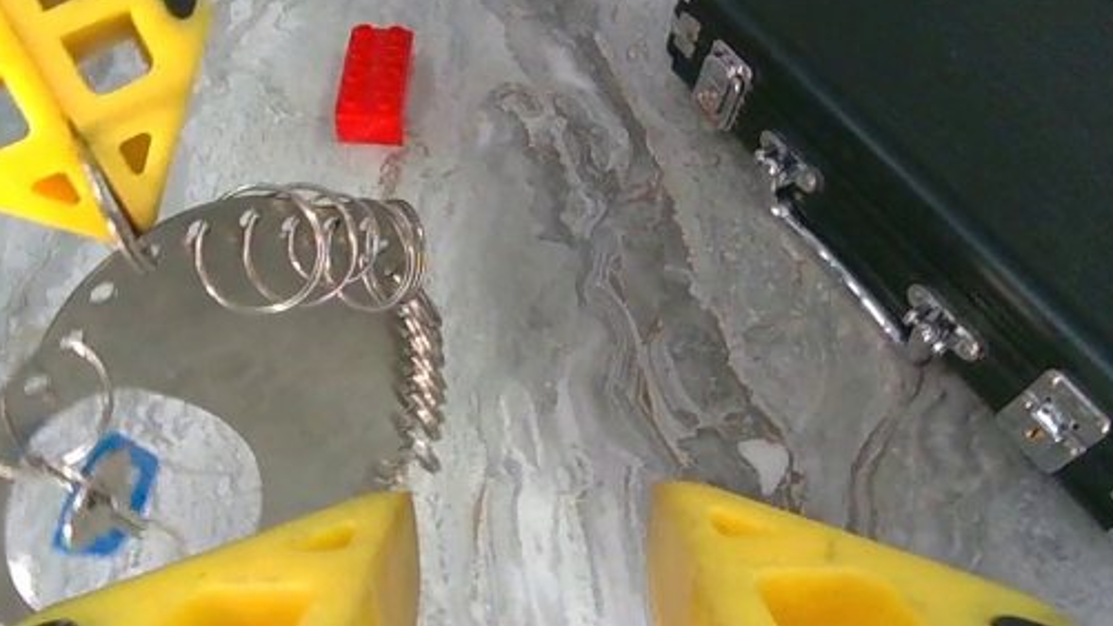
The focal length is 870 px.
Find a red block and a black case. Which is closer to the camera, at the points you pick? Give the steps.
Red block: at (376, 61), depth ≈ 42.9 cm
Black case: at (994, 143), depth ≈ 35.6 cm
Comparison: 35.6 < 42.9
Closer to the camera: black case
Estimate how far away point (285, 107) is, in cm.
43.4
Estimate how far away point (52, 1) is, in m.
0.122
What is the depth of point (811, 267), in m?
0.393
